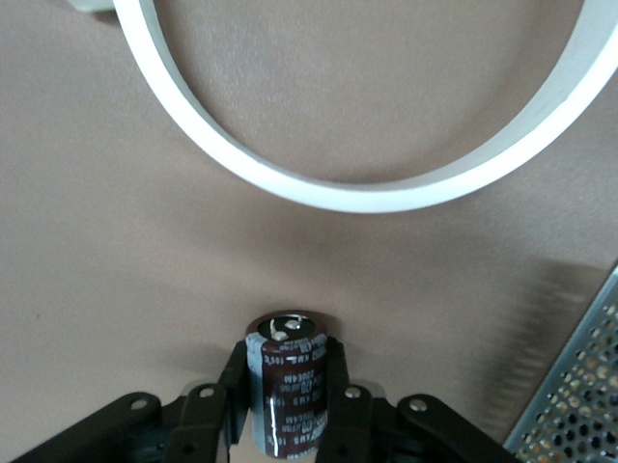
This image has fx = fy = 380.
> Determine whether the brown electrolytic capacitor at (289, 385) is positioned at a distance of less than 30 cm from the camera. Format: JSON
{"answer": true}
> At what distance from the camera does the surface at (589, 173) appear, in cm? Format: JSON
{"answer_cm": 14.1}
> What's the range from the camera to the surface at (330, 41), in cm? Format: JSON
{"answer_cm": 13.2}
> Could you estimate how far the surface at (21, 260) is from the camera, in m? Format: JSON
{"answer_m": 0.152}
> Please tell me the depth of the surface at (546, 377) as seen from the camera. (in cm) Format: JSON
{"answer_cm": 15.8}
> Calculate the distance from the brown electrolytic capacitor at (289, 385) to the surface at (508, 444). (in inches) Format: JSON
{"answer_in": 4.2}
